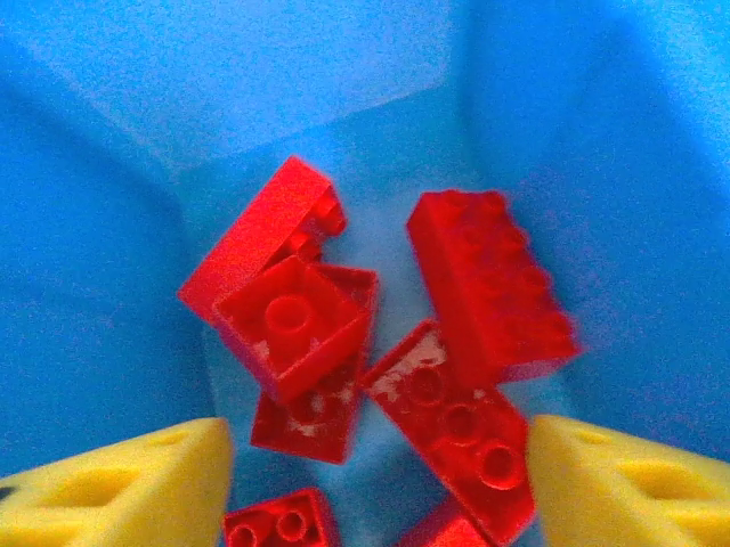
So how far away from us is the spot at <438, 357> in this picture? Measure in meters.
I'd say 0.138 m.
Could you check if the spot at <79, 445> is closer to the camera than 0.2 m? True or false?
True
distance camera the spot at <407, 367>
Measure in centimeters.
13.9 cm from the camera.
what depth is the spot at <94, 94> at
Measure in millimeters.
Maybe 141 mm.
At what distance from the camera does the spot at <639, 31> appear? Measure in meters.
Depth: 0.078 m.
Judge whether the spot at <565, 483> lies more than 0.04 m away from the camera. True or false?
True
